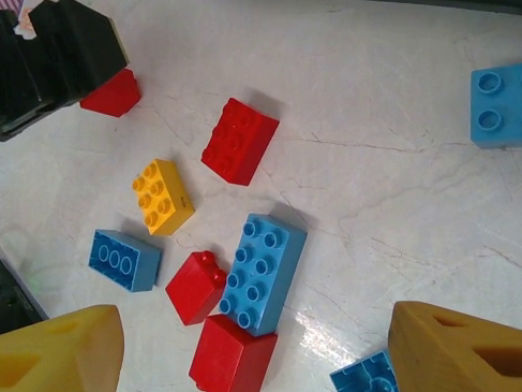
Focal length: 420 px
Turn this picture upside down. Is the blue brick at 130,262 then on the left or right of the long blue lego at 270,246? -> right
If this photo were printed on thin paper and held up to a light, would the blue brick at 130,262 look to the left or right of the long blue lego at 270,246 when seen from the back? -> right
